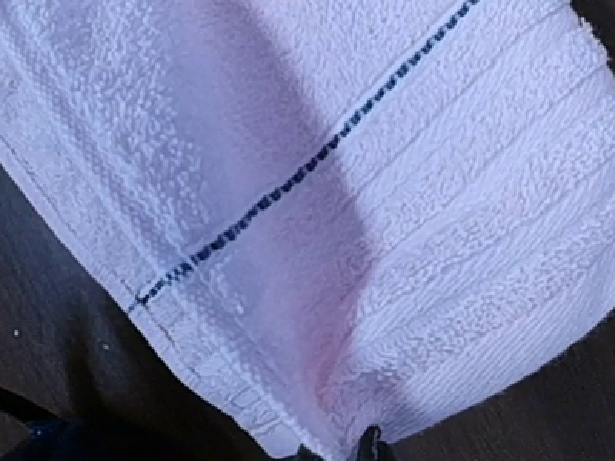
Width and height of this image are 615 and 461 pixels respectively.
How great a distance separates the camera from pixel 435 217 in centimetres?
11.2

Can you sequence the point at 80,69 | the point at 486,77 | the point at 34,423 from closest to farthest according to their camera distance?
1. the point at 486,77
2. the point at 80,69
3. the point at 34,423

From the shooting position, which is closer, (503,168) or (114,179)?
(503,168)

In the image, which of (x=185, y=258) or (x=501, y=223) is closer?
(x=501, y=223)

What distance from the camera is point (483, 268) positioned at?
0.357 feet

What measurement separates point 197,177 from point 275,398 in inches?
2.25

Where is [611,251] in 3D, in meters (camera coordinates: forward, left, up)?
(0.101, -0.066, -0.006)

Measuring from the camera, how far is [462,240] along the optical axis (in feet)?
0.36

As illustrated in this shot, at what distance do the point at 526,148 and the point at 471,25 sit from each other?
0.097ft

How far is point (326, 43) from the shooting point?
0.12 meters

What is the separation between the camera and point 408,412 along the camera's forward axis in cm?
11.8

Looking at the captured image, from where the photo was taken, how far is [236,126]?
12.3cm

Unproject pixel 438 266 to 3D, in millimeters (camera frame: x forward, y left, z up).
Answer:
(112, -29, -8)

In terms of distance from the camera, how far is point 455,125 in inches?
4.28

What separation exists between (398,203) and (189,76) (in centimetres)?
5.9

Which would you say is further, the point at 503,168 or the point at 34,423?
the point at 34,423

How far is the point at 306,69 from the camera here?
0.12 metres

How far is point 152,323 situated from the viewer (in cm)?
14.3

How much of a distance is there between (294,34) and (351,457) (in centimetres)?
9.2

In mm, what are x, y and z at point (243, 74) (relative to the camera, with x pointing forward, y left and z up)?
(121, 16, 37)

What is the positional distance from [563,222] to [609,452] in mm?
98

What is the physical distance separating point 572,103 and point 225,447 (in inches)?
5.85

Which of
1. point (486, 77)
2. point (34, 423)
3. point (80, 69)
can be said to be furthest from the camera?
point (34, 423)
